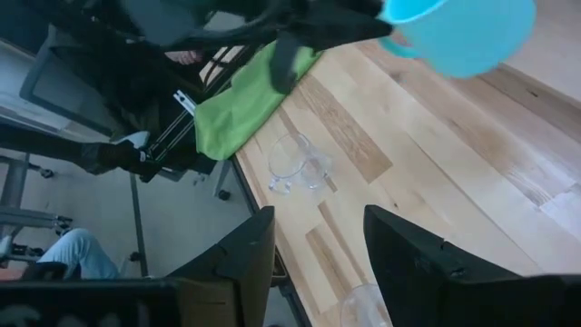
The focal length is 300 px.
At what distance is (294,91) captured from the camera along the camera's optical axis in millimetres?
594

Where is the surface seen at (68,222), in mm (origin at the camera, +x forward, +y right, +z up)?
(2902, -2210, -577)

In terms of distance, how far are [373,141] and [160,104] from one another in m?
0.97

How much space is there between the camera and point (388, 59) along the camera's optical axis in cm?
49.3

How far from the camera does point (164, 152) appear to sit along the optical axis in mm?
764

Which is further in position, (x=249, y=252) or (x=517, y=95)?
(x=517, y=95)

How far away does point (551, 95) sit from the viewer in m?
0.35

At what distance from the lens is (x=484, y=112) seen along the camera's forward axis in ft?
1.26

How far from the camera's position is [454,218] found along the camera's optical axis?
1.191 feet

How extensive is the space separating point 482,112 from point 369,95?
6.55 inches

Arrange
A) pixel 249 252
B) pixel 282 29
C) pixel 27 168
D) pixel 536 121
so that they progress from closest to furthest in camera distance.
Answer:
pixel 249 252, pixel 282 29, pixel 536 121, pixel 27 168

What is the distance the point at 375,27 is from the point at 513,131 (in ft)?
0.75

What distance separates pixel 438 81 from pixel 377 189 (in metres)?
0.18

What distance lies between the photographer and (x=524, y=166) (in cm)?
34.0

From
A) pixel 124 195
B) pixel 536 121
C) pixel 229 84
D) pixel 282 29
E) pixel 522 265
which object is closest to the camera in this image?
pixel 282 29

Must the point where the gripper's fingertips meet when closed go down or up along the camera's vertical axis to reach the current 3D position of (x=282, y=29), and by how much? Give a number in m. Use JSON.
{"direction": "up", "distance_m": 0.134}

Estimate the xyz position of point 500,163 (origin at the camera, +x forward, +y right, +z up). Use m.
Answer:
(0.354, 0.254, 0.001)

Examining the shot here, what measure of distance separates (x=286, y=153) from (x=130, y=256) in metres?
2.06

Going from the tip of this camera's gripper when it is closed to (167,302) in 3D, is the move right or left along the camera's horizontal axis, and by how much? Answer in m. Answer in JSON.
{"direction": "left", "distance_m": 0.026}

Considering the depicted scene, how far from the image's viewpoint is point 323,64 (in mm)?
573

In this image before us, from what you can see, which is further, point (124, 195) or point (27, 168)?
point (27, 168)

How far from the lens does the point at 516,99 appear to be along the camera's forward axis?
1.204ft

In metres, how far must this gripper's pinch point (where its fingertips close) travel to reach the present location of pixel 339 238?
0.35

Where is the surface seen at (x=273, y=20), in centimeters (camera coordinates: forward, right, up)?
(27.1, -1.6, 13.3)

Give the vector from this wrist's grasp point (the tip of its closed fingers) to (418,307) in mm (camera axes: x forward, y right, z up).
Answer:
(-38, 20, -16)

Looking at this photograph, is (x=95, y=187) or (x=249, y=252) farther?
(x=95, y=187)

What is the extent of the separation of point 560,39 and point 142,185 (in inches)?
102.67
